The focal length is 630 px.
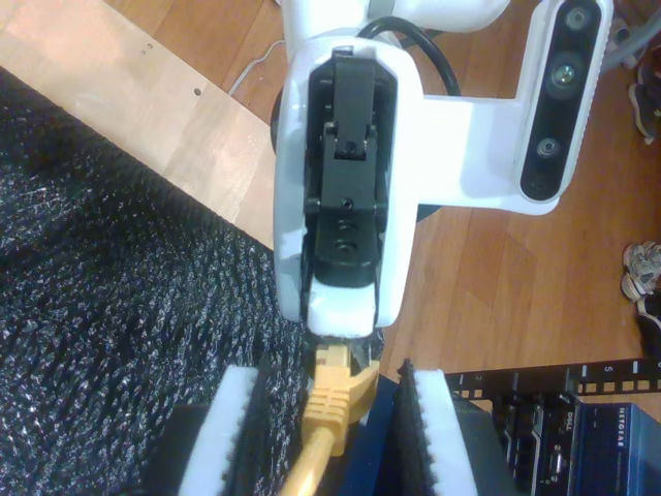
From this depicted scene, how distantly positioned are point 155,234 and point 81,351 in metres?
0.10

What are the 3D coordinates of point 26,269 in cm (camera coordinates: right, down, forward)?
(-21.3, 1.6, 43.4)

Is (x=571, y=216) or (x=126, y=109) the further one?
(x=571, y=216)

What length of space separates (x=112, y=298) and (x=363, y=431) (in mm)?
323

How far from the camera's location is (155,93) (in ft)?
2.10

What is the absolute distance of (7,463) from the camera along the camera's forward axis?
408mm

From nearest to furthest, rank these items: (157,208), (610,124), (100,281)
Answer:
(100,281) < (157,208) < (610,124)

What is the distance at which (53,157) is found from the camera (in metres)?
0.46

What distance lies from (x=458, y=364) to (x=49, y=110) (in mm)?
1933

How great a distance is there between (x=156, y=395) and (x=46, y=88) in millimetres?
298

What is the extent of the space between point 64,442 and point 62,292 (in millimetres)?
102

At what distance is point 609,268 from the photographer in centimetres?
300.4

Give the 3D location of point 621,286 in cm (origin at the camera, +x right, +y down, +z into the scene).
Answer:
(135.7, 19.6, 304.1)

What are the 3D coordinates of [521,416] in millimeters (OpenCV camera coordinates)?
(164, 154, 569)

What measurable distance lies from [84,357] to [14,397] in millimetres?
50

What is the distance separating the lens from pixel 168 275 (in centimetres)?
49.8

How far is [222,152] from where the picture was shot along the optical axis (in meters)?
0.68

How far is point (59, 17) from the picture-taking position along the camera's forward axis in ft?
1.94

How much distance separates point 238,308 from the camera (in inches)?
20.90

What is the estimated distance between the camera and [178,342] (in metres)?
0.49

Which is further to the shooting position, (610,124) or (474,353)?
(610,124)

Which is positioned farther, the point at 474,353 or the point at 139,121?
the point at 474,353

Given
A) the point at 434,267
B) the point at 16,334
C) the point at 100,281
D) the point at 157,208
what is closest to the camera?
the point at 16,334
